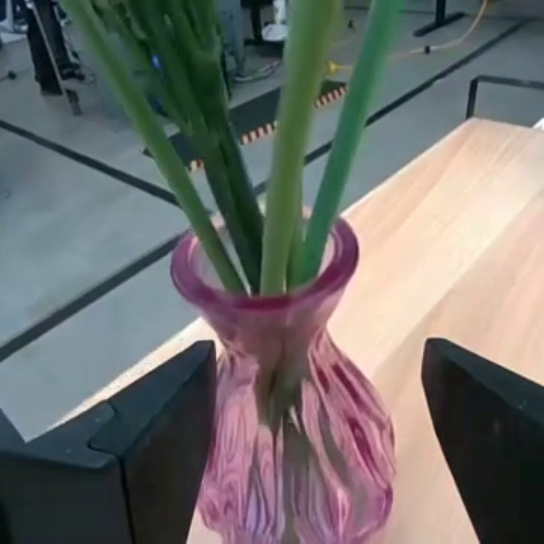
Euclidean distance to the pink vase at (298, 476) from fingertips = 0.027 meters
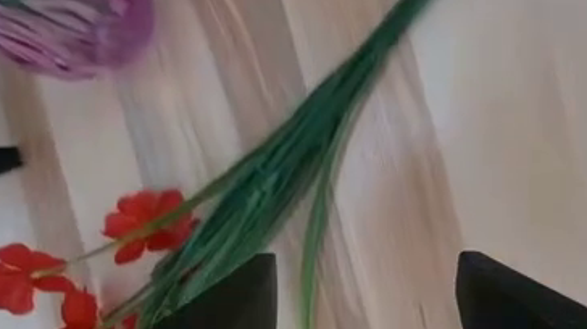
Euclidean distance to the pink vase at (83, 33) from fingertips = 0.157 meters
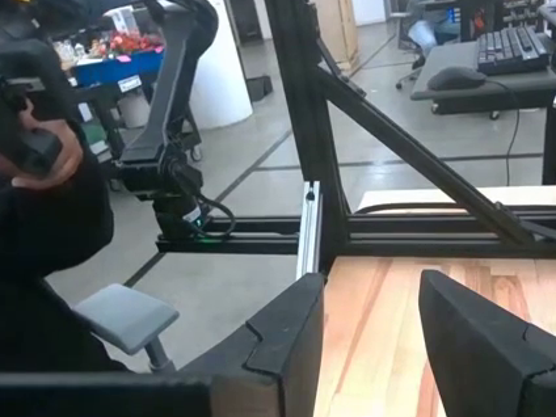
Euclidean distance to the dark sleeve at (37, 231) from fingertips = 0.446 meters
